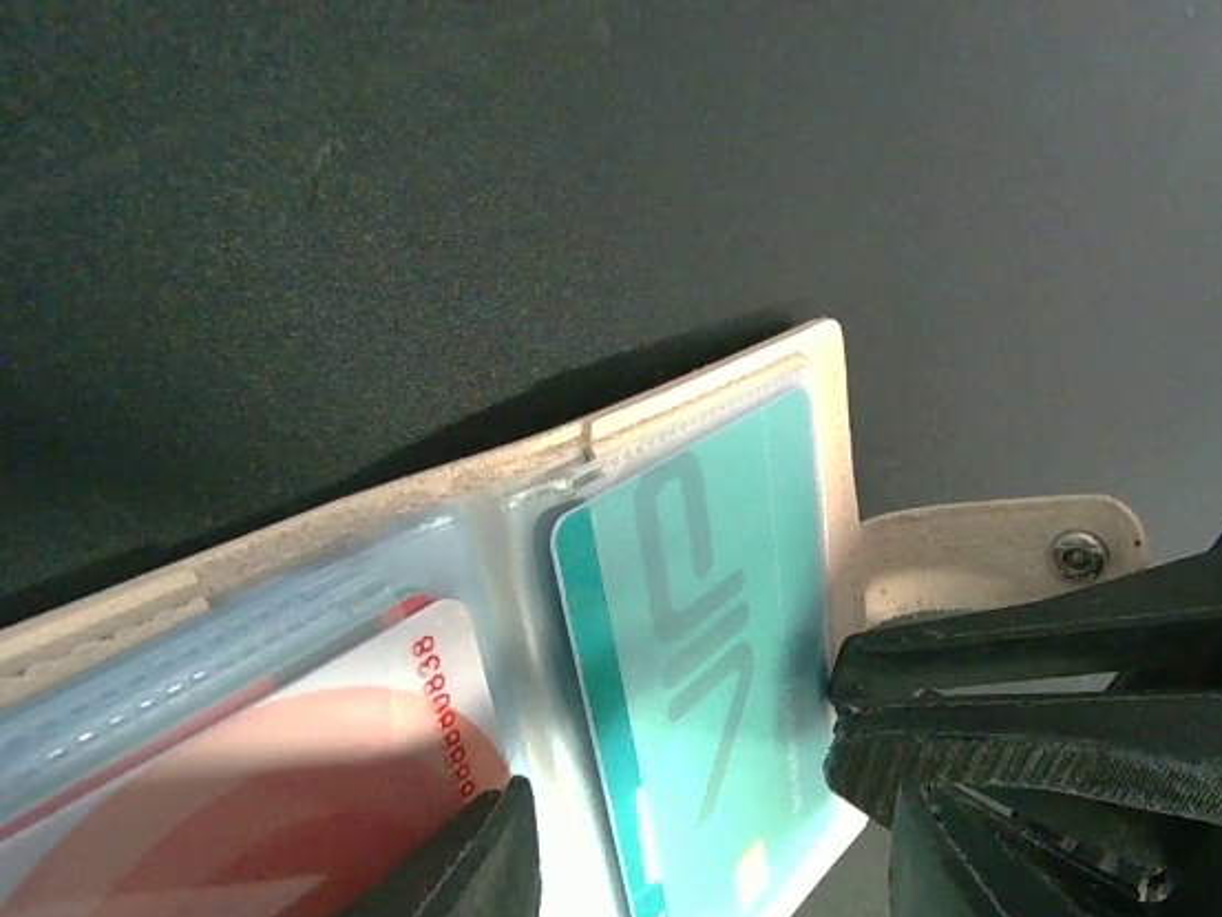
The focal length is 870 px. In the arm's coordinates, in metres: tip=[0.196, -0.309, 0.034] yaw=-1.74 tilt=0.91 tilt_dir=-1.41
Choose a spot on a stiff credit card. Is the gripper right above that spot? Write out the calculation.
Stiff credit card: pixel (164, 884)
Spot straight below the gripper: (591, 783)
Error right in the image: about -0.047 m
Error up in the image: about 0.009 m (as if seen from straight overhead; perspective puts the point's pixel below the landing spot)
Image right, in the arm's axes = (cos(yaw), sin(yaw)) = (cos(-1.74), sin(-1.74)) = (-0.168, -0.986)
Image up, in the arm's axes = (-sin(yaw), cos(yaw)) = (0.986, -0.168)
Move = error right * image right + error up * image up = -0.047 * (-0.168, -0.986) + 0.009 * (0.986, -0.168) = (0.017, 0.045) m
Goal = tip + move = (0.196, -0.309) + (0.017, 0.045) = (0.213, -0.264) m
Length of the move = sqrt(0.017^2 + 0.045^2) = 0.048 m
Lined up (within 0.02 m)? 0.048 >= 0.02, so no
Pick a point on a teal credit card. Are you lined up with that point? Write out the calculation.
Teal credit card: pixel (690, 568)
Spot straight below the gripper: (591, 783)
Error right in the image: about 0.018 m
Error up in the image: about 0.024 m
Image right, in the arm's axes = (cos(yaw), sin(yaw)) = (cos(-1.74), sin(-1.74)) = (-0.168, -0.986)
Image up, in the arm's axes = (-sin(yaw), cos(yaw)) = (0.986, -0.168)
Move = error right * image right + error up * image up = 0.018 * (-0.168, -0.986) + 0.024 * (0.986, -0.168) = (0.021, -0.022) m
Goal = tip + move = (0.196, -0.309) + (0.021, -0.022) = (0.217, -0.331) m
Length of the move = sqrt(0.021^2 + (-0.022)^2) = 0.030 m
Lined up (within 0.02 m)? 0.030 >= 0.02, so no
